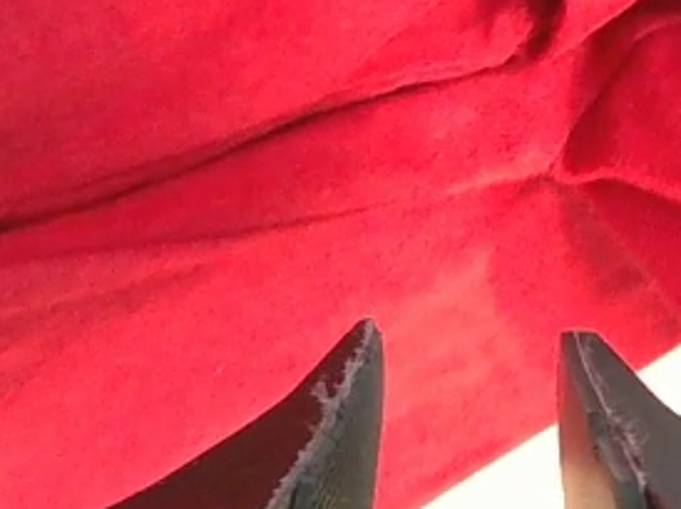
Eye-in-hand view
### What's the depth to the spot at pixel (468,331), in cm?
around 20.6 cm

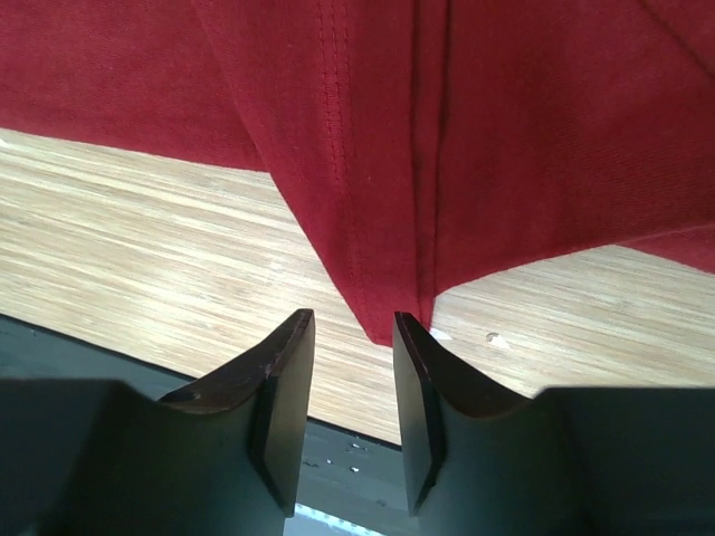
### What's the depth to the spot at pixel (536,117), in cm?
around 11.9 cm

